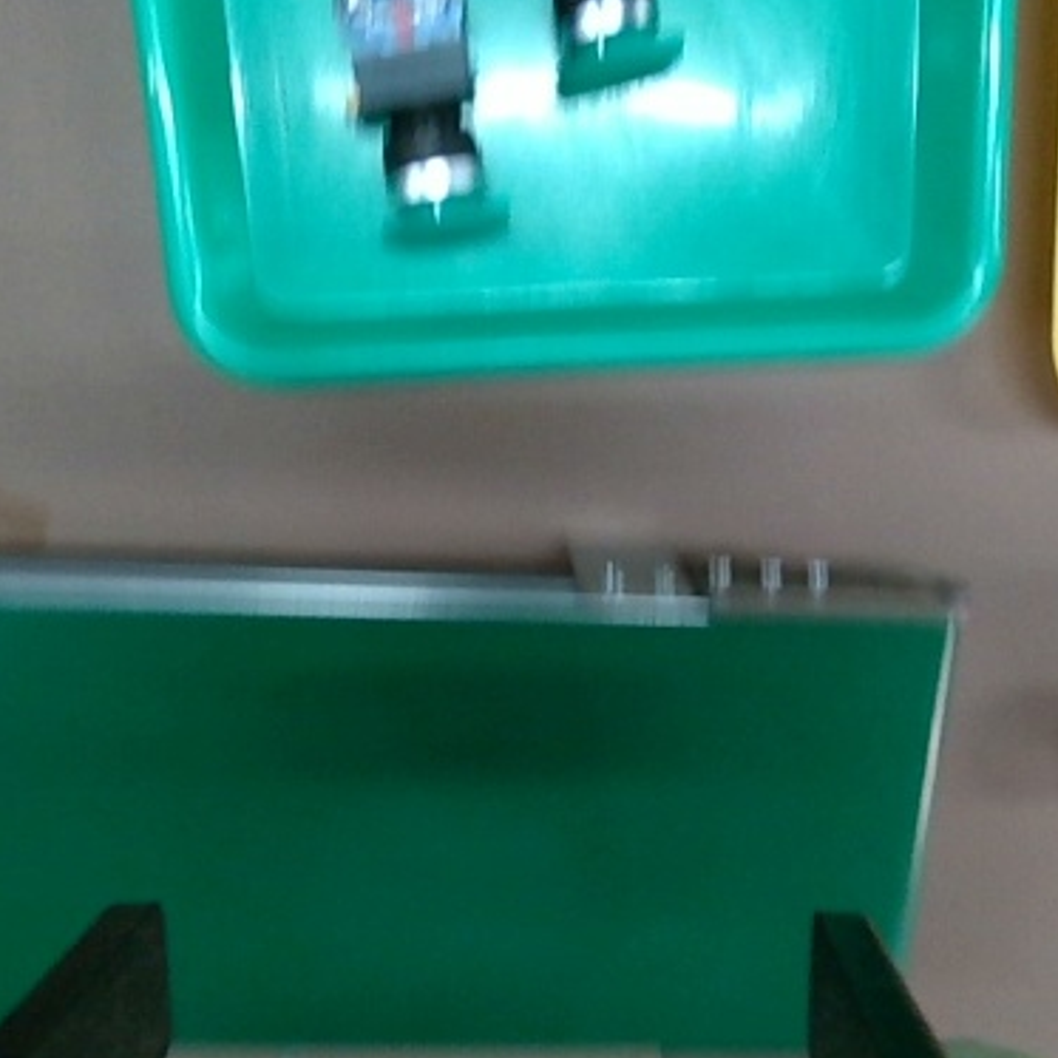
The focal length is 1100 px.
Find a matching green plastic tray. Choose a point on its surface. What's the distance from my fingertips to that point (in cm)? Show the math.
Where the fingertips would meet: pixel (499, 940), depth ≈ 16.4 cm
Matching green plastic tray: pixel (787, 197), depth ≈ 35.0 cm
Forward = object depth - fingertip depth = 35.0 - 16.4 = 18.6 cm
Right of the fingertips ≈ 8.0 cm
Down from the fingertips ≈ -16.9 cm
Straight-line distance = √(forward² + right² + down²) = √(18.6² + 8.0² + (-16.9)²) = 26.4 cm
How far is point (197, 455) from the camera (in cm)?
36.3
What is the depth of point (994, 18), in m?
0.316
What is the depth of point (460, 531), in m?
0.374
